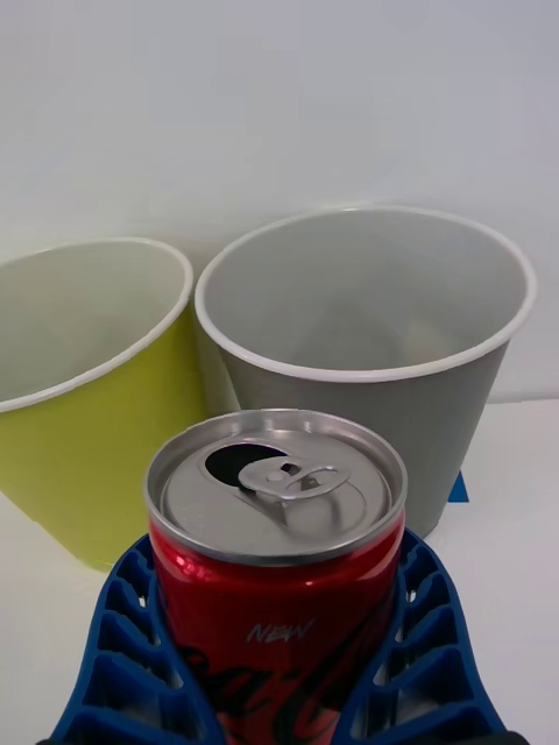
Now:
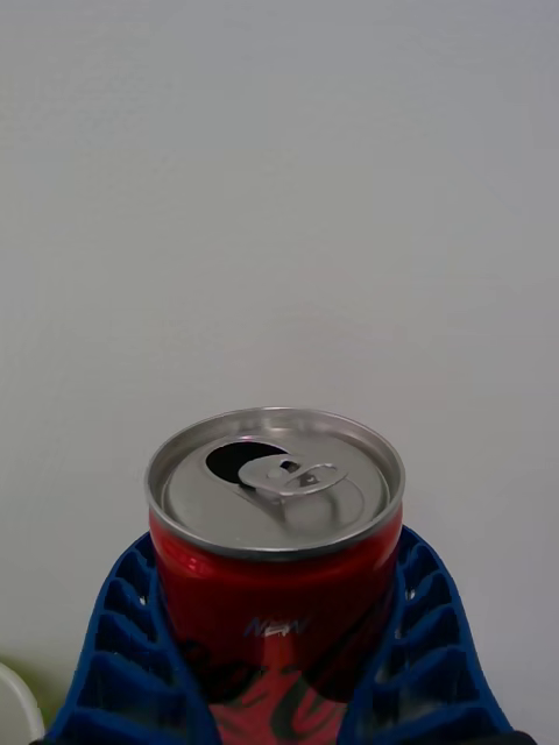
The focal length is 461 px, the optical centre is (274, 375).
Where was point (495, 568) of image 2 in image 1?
[484, 96]
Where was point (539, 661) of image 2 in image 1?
[513, 187]
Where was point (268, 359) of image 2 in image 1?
out of view
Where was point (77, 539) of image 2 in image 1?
[173, 117]
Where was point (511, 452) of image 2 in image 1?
out of view
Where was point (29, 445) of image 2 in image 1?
[130, 22]
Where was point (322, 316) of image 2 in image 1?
out of view
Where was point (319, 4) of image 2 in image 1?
out of view
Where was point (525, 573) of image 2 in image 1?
[506, 97]
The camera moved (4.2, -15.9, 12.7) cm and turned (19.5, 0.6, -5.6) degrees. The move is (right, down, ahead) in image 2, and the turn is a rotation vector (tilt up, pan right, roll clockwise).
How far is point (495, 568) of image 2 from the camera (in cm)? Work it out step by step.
Match in image 1: (484, 96)
Lens distortion: too large to triangulate
Depth ≈ 22.7 cm
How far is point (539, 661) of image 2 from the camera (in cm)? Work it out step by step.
Match in image 1: (513, 187)
Lens distortion: too large to triangulate
Depth ≈ 24.7 cm
